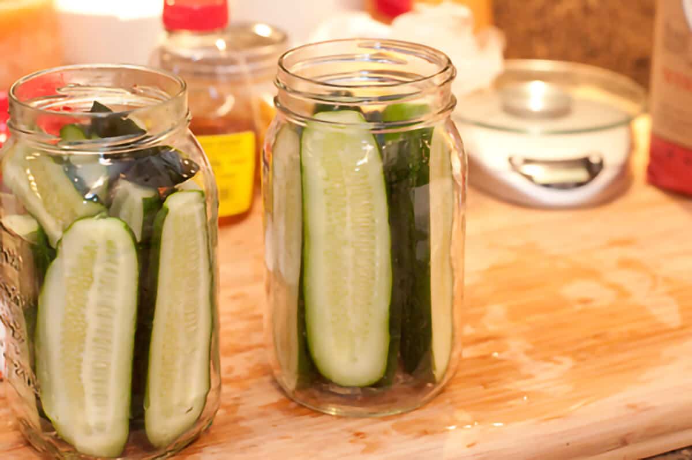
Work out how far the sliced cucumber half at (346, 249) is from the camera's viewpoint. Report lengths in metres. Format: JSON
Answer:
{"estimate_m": 0.654}
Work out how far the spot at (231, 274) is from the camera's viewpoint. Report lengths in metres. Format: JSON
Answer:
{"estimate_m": 0.846}
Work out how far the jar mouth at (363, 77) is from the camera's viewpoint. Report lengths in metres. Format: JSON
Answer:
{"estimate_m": 0.706}
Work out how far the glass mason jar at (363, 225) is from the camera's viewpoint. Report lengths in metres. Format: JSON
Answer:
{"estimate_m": 0.650}
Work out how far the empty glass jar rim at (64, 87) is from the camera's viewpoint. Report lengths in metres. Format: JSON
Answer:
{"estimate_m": 0.654}
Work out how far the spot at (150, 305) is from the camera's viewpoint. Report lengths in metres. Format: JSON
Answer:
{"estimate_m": 0.619}
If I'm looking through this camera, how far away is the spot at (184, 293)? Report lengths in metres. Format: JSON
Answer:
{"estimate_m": 0.630}
